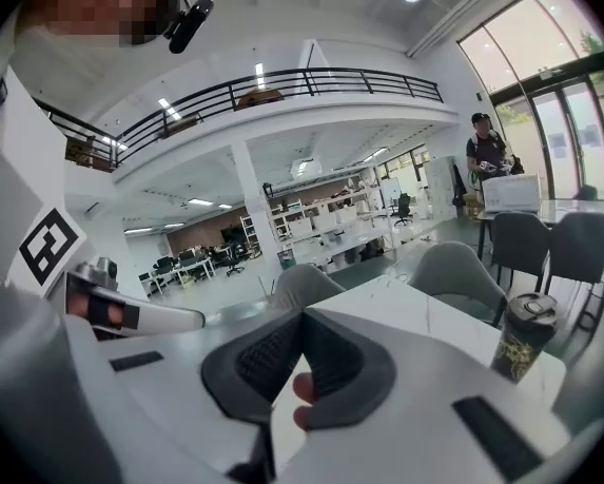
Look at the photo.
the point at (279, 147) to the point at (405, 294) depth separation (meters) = 2.5
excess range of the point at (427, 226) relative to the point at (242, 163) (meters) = 1.6
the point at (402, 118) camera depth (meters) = 2.2
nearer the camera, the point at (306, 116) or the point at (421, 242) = point at (306, 116)
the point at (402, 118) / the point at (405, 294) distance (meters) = 3.4
